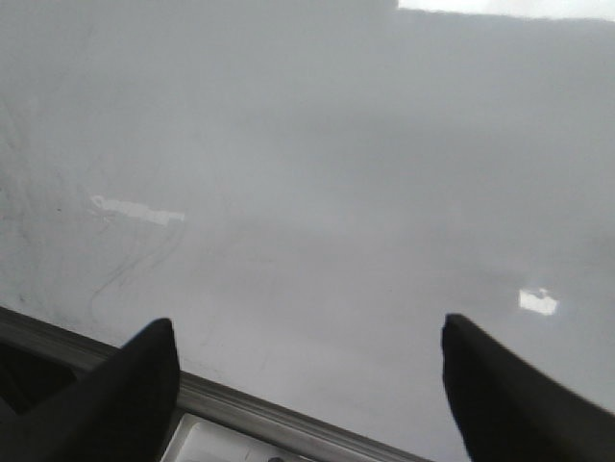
* **range the spot at 157,250 to the spot at 154,323 (centimetres):** 21.2
* **Distance (the spot at 298,380, the spot at 309,314) (centimetres):** 4.0
* **farther from viewpoint the spot at 327,274 vs the spot at 134,427:** spot at 327,274
* **estimated depth of the spot at 309,314 (centimetres):** 28.3
